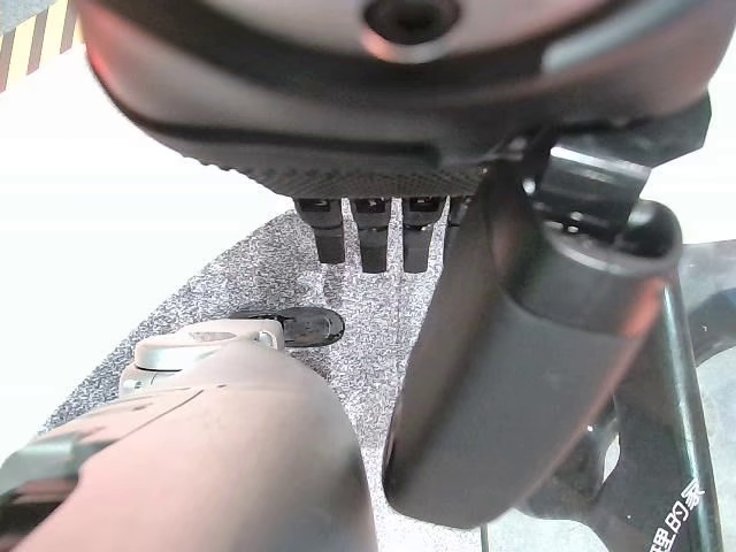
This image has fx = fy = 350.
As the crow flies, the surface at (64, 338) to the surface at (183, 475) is 63.1 cm.
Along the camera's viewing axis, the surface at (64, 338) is 54.0 cm out.
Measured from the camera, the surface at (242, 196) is 60.0 cm away.
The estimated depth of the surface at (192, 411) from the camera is 12.7 cm.
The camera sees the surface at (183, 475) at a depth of 9.4 cm.
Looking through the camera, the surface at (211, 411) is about 12.9 cm away.
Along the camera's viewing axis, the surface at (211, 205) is 58.9 cm out.
